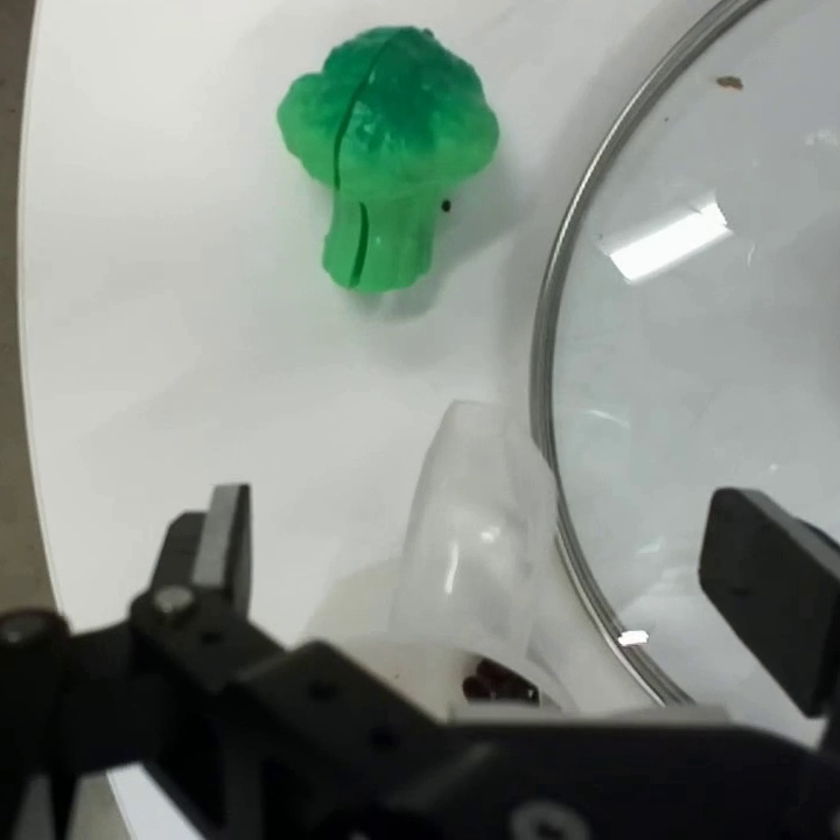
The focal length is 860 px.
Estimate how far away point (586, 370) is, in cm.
23.6
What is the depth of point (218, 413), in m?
0.257
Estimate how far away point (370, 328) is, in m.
0.246
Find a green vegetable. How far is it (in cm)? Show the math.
Pixel: (389, 126)
Edges: (318, 180), (497, 124)
Span in the image = √((497 - 318)² + (180 - 124)²) = 188 px
True span ≈ 4.3 cm
Distance = focal length · true span / span in the image = 860 · 4.3 / 188 = 19.7 cm
